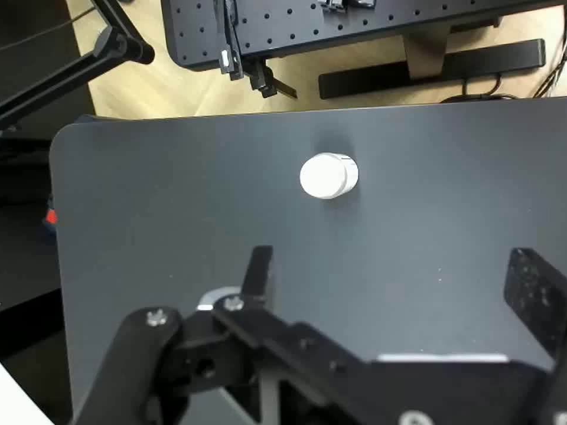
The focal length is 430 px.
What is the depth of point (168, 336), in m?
0.10
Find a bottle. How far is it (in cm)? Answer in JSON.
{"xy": [326, 176], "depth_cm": 44.7}
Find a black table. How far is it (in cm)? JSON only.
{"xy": [168, 195], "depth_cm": 62.0}
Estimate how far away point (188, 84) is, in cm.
140.6
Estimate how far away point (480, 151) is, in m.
0.51
